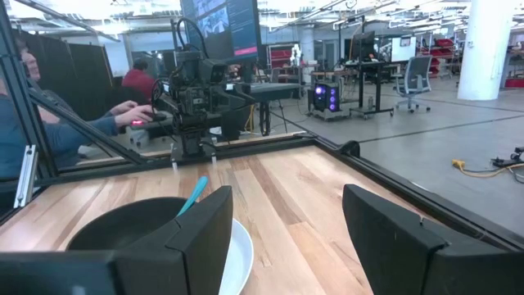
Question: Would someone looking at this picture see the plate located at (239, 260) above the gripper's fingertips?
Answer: no

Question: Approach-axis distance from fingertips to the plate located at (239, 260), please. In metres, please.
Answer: 0.180

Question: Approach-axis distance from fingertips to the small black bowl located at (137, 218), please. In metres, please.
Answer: 0.210

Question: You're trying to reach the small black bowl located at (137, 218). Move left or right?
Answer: left

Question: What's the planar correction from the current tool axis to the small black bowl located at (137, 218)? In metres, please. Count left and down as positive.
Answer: 0.183, 0.160

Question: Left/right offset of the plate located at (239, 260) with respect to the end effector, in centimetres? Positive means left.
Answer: 4.2

